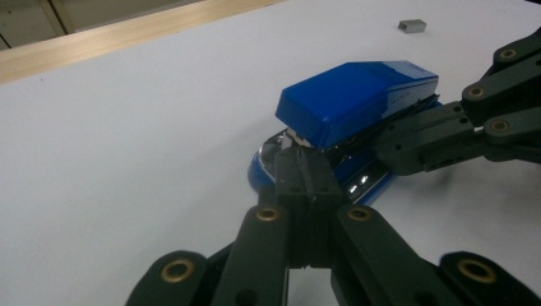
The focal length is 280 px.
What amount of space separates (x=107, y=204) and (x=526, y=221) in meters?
0.21

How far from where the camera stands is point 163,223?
0.13 metres

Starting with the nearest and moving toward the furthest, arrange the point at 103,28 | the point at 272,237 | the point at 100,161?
the point at 272,237, the point at 100,161, the point at 103,28

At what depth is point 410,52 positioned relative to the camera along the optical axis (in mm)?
249

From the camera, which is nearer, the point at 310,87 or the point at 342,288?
the point at 342,288

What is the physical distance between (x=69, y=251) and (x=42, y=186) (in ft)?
0.14

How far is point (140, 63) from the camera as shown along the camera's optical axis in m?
0.21

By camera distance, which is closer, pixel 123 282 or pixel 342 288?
pixel 342 288

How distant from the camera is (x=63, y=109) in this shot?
0.17 m

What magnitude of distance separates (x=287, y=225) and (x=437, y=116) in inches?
3.68

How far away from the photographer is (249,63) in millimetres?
222

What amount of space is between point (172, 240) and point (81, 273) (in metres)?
0.04

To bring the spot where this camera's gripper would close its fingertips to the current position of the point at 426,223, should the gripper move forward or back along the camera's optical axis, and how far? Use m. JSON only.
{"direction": "forward", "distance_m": 0.021}

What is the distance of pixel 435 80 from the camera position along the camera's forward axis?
0.439ft

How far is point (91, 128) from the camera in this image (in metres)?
0.16

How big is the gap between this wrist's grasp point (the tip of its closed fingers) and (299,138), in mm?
20

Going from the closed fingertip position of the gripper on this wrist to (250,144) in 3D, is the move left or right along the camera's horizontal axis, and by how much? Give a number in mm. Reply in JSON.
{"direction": "left", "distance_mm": 21}

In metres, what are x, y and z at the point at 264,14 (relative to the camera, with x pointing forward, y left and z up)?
(0.284, 0.006, 0.143)

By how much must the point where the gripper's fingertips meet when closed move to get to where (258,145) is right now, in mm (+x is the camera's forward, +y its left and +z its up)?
(49, 17, 12)

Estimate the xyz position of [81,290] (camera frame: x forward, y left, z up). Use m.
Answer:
(0.106, 0.074, -0.053)

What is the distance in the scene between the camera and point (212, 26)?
26.0 centimetres

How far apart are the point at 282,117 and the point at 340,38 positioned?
205 mm

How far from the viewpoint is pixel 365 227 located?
6.4 centimetres

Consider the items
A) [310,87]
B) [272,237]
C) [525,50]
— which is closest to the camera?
[272,237]

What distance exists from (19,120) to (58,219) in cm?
8.3

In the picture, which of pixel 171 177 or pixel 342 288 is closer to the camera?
pixel 342 288

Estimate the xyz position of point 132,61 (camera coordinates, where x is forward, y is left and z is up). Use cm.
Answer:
(21.2, 10.7, 7.1)
